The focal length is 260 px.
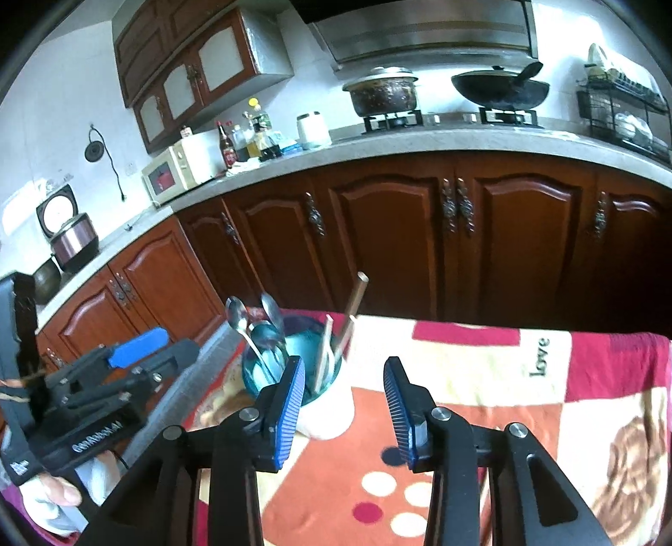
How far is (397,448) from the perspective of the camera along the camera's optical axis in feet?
0.880

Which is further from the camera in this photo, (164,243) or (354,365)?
(164,243)

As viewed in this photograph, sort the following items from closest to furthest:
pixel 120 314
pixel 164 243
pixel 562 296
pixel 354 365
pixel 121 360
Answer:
pixel 121 360
pixel 354 365
pixel 562 296
pixel 120 314
pixel 164 243

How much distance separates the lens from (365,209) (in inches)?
28.79

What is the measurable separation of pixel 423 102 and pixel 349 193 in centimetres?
64.4

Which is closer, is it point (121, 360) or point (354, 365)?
point (121, 360)

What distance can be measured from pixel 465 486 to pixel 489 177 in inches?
25.93

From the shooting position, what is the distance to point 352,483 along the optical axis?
0.792 ft

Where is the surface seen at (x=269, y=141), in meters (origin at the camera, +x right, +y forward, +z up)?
(-0.286, 1.014, 0.575)

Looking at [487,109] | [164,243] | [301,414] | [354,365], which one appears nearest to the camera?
[301,414]

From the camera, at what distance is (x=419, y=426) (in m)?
0.070

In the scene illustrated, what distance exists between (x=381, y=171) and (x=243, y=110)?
1.105m

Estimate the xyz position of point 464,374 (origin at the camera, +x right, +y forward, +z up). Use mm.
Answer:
(177, 309, -136)

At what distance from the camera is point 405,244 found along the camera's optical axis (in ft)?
2.435

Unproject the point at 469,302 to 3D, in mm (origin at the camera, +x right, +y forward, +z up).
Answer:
(422, 751, -86)

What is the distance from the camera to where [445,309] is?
809 millimetres

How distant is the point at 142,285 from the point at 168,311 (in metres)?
0.195

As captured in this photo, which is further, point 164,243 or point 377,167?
point 164,243

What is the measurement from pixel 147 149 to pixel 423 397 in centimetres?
199.7

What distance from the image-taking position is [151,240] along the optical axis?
98.5cm

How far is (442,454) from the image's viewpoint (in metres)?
0.056

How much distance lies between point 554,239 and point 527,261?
10.8cm

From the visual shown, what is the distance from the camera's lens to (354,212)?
0.748 m
